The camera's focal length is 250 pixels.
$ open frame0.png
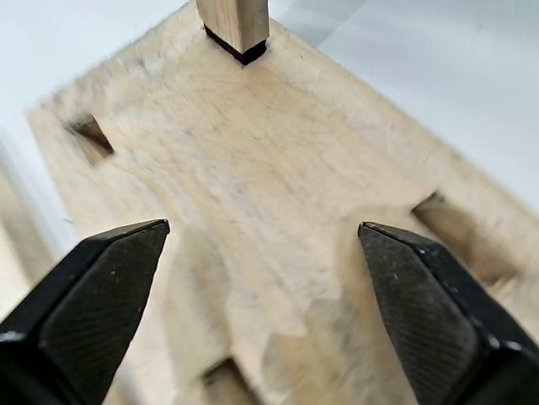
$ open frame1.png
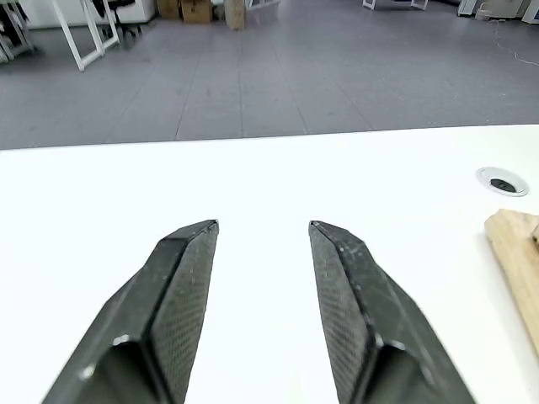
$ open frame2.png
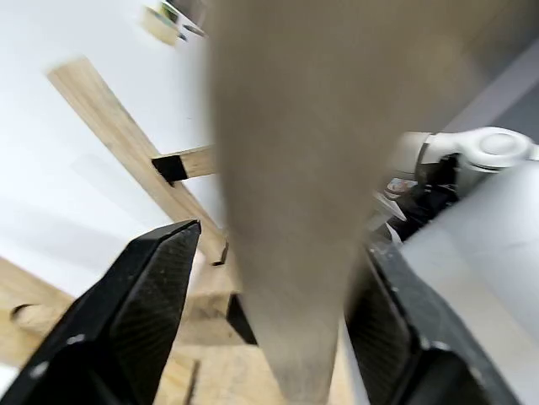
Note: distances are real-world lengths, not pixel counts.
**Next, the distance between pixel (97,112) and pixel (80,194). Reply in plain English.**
Measured in 3D, the distance from pixel (97,112) to pixel (80,194) is 11.8 cm.

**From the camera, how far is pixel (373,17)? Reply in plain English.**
In this image, the depth of pixel (373,17) is roughly 5.1 cm.

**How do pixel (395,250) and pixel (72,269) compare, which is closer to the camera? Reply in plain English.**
Comparing pixel (395,250) and pixel (72,269), the smaller distance from the camera belongs to pixel (395,250).

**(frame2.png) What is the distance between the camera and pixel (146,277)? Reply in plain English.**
Pixel (146,277) appears at a camera distance of 6.3 cm.

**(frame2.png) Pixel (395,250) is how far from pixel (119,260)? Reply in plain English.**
Pixel (119,260) and pixel (395,250) are 7.2 cm apart.

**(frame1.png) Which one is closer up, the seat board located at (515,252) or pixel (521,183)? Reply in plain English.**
In the comparison between the seat board located at (515,252) and pixel (521,183), the closer to the camera is the seat board located at (515,252).

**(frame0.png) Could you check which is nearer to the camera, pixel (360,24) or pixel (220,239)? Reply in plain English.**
Of pixel (360,24) and pixel (220,239), the lower depth value goes to pixel (220,239).

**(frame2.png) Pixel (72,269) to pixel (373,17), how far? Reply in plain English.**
distance from pixel (72,269) to pixel (373,17) is roughly 28.1 cm

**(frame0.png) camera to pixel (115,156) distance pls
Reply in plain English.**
Measured from the camera, pixel (115,156) is 12.4 cm away.

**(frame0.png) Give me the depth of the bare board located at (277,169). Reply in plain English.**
From where the picture was taken, the bare board located at (277,169) is about 11.1 cm away.

